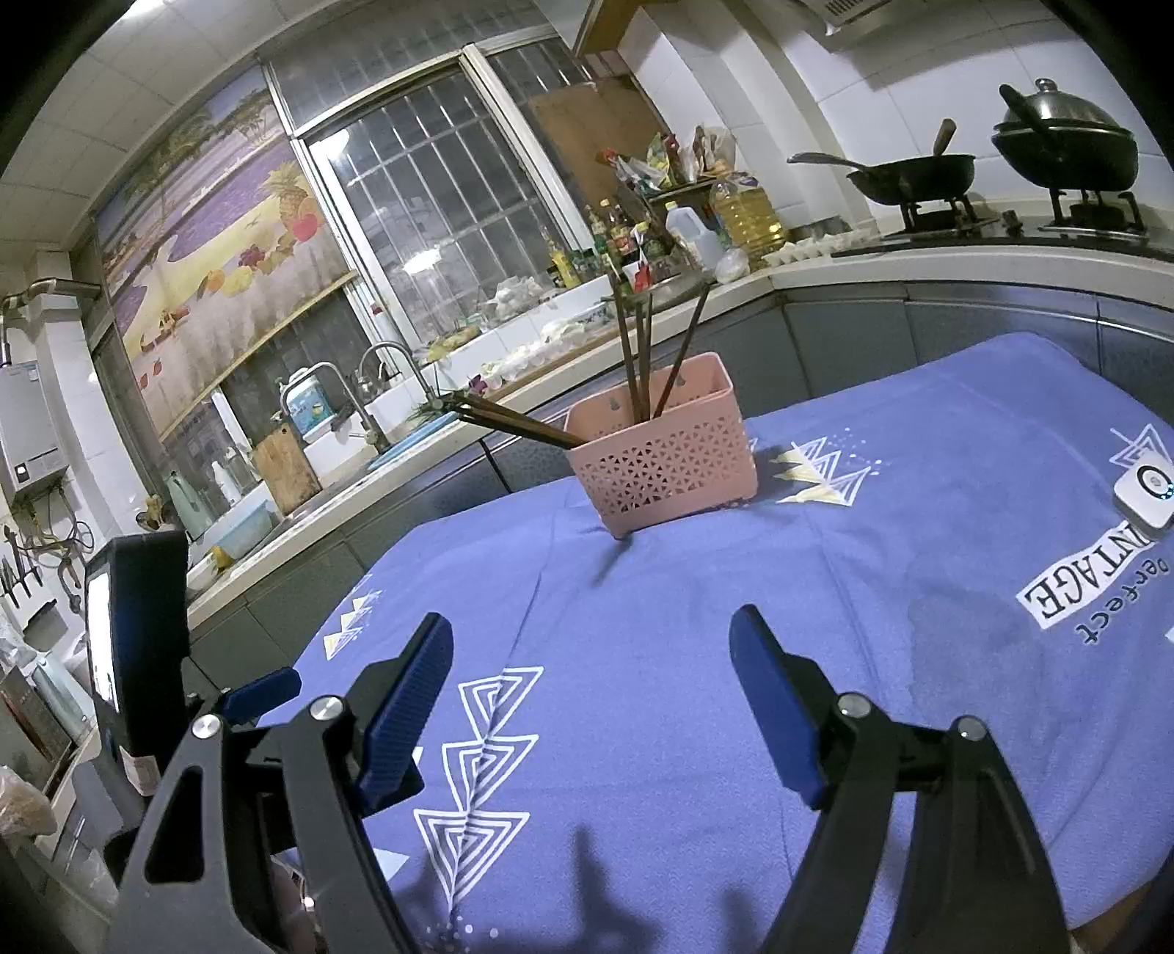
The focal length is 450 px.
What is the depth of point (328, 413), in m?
1.279
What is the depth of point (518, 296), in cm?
130.6
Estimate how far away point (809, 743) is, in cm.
6.5
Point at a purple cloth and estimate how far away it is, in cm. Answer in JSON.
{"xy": [629, 816], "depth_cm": 20.8}
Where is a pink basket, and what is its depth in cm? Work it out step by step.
Pixel: (687, 461)
Edges: (575, 472), (742, 420)
Size in pixels = √((742 − 575)² + (472 − 420)²) = 175 px
True size ≈ 15.8 cm
Depth = focal length × true size ÷ size in pixels = 450 × 15.8 ÷ 175 = 40.6 cm
